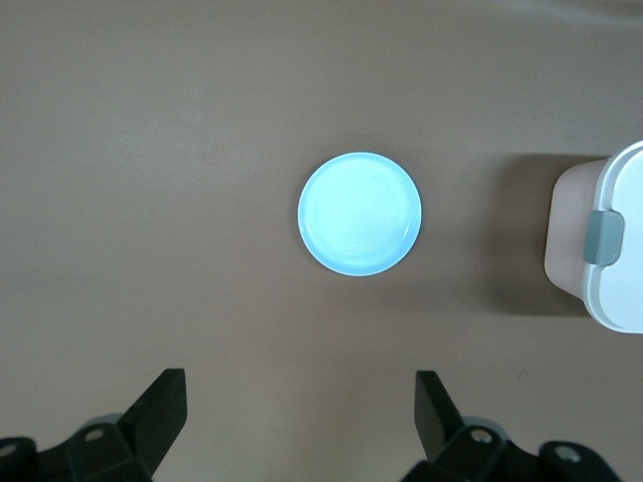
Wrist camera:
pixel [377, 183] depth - 590 mm
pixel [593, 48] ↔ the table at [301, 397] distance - 702 mm
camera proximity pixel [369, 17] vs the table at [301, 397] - pixel [369, 17]
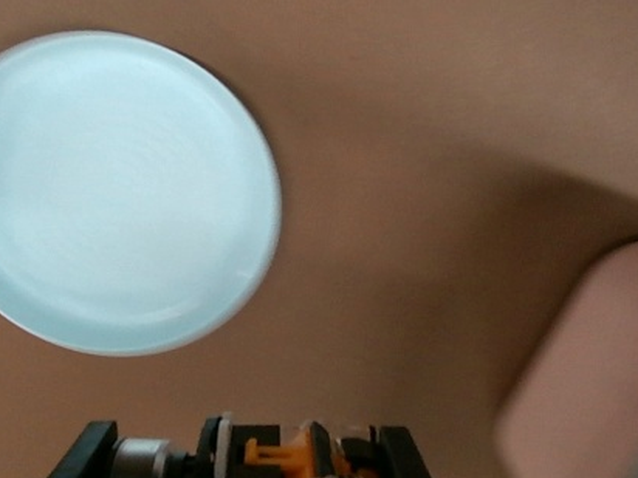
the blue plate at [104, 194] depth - 334 mm
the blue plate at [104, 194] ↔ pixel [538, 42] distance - 259 mm
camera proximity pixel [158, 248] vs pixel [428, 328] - pixel [158, 248]
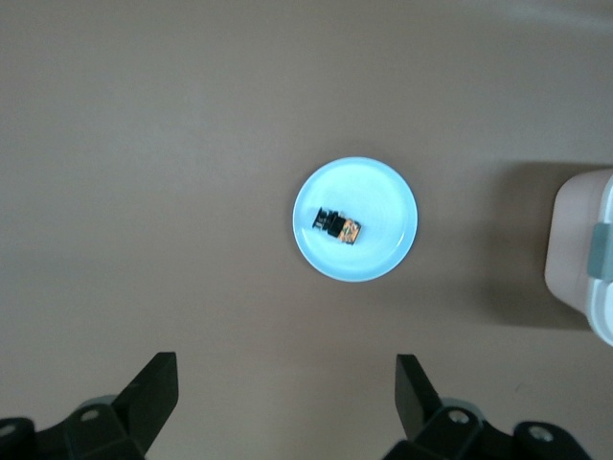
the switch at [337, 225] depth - 543 mm
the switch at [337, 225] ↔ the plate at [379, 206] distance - 76 mm
